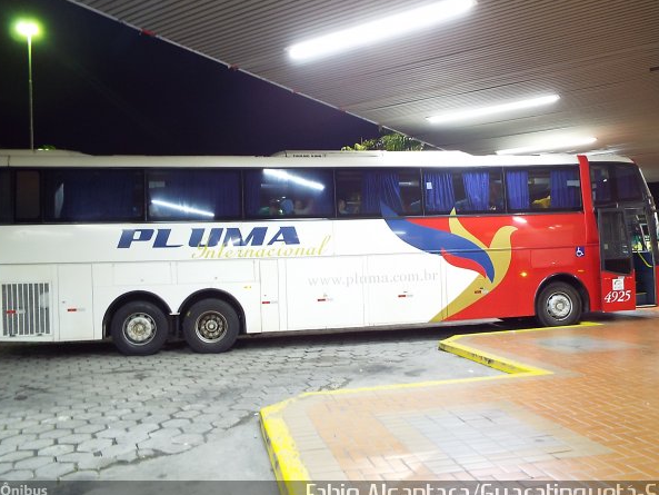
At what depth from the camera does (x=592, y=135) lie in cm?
1798

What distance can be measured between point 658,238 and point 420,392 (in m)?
8.48

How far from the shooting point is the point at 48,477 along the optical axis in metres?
4.13

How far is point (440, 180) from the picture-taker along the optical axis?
10299mm

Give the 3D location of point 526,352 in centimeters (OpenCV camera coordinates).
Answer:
(302, 161, 799)

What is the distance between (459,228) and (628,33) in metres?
4.76

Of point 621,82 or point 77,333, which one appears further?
point 621,82

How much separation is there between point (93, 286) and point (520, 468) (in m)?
7.56

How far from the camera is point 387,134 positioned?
24.7 metres

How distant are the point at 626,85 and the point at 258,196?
31.5 feet

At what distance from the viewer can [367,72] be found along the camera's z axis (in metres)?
11.4

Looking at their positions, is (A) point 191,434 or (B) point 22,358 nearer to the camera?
(A) point 191,434

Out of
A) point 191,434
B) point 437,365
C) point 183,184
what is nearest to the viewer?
point 191,434

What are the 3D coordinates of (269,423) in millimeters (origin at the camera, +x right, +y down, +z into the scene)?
(-570, 1663, 4895)

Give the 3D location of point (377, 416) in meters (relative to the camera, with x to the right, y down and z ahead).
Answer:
(0.46, 1.64, 5.03)

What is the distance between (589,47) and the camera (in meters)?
10.3

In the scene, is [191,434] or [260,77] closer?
[191,434]

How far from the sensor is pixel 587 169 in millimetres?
10982

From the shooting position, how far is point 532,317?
1206 centimetres

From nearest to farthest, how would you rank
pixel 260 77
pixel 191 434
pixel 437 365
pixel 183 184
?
pixel 191 434, pixel 437 365, pixel 183 184, pixel 260 77

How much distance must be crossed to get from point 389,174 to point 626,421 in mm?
6356

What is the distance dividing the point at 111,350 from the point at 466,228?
730cm

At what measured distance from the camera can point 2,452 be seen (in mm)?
4680
